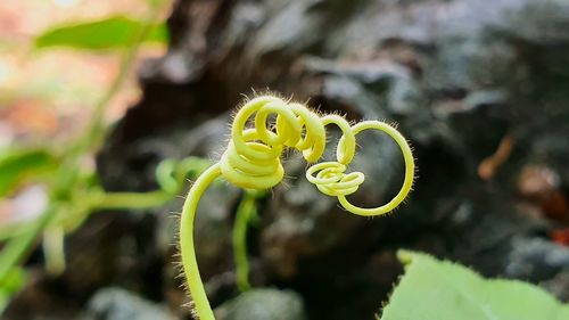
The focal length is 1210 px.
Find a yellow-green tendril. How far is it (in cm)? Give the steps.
Pixel: (241, 237)
Edge pixels: (239, 289), (247, 190)
Size in the image = sqrt((247 - 239)**2 + (289 - 190)**2) = 99 px
Real size ~ 1.9 cm
Distance from the camera = focal length * real size / size in the image = 1210 * 1.9 / 99 = 23.2 cm
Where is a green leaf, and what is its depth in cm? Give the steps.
Pixel: (99, 34)
Edge pixels: (35, 39), (166, 30)
Size in the image = sqrt((166 - 35)**2 + (39 - 30)**2) = 131 px
Real size ~ 3.5 cm
Distance from the camera = focal length * real size / size in the image = 1210 * 3.5 / 131 = 32.3 cm
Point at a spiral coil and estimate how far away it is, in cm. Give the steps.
Pixel: (306, 139)
Edge pixels: (231, 134), (411, 173)
Size in the image = sqrt((411 - 231)**2 + (173 - 134)**2) = 184 px
Real size ~ 2.6 cm
Distance from the camera = focal length * real size / size in the image = 1210 * 2.6 / 184 = 17.1 cm
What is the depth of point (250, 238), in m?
0.243
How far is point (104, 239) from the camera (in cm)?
28.5
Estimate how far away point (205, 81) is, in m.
0.299
